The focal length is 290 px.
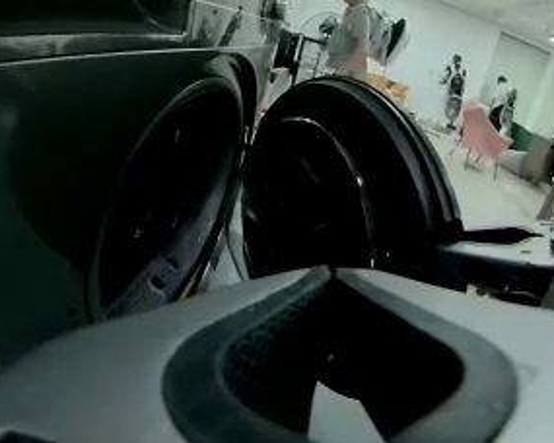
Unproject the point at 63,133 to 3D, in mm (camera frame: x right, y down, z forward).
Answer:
(-127, -43, 153)

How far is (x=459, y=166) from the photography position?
3531 millimetres

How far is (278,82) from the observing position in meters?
1.620

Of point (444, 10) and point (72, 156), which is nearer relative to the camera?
point (72, 156)

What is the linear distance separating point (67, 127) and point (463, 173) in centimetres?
403.4

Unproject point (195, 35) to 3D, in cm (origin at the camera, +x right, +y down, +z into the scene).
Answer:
(-7.9, -15.8, 22.4)

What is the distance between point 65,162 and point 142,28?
101mm

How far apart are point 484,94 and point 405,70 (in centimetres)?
162.9

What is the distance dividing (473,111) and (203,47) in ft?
13.456

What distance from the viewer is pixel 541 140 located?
323.2cm

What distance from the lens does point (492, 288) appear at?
0.213 m

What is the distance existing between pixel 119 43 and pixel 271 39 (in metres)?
0.359

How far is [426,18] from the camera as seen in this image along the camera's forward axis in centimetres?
403.1

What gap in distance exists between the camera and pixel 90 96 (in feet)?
0.517

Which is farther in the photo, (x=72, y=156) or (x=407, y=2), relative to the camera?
(x=407, y=2)

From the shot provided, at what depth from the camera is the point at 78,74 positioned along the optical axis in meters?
0.141

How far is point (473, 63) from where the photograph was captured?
405.6cm

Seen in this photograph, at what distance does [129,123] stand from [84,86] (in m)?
0.057

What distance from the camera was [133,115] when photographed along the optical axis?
20.7 centimetres

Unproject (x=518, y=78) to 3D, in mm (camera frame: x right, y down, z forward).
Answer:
(4544, -2410, 3936)
